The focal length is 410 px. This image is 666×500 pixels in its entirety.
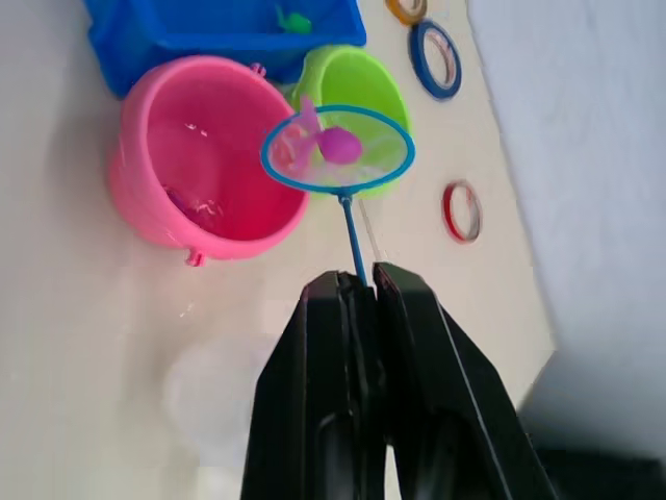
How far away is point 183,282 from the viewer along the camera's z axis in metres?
0.300

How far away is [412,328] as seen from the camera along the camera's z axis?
66 millimetres

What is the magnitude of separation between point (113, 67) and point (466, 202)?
475mm

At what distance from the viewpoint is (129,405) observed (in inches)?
10.61

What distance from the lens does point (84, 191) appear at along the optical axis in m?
0.265

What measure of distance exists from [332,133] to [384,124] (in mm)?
32

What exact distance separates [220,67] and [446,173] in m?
0.397

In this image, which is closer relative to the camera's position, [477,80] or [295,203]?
[295,203]

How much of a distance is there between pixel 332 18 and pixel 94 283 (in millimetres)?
286

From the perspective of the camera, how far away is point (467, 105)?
634 mm

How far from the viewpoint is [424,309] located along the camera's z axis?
69 millimetres

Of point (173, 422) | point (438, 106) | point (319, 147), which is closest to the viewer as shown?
point (319, 147)

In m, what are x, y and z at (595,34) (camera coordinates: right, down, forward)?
(0.410, -0.328, 0.624)

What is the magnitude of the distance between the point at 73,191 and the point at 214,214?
0.297 ft

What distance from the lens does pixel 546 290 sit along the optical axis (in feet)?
2.455

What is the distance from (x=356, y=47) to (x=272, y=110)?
0.106 metres

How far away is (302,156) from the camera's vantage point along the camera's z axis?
0.206m

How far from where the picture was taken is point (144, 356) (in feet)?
0.913

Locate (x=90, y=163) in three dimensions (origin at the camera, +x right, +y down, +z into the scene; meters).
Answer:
(-0.160, -0.055, 0.267)

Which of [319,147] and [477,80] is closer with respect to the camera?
[319,147]

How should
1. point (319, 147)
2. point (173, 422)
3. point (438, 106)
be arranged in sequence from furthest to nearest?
point (438, 106) > point (173, 422) > point (319, 147)

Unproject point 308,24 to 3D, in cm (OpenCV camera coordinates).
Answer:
(-2.1, -19.9, 36.3)
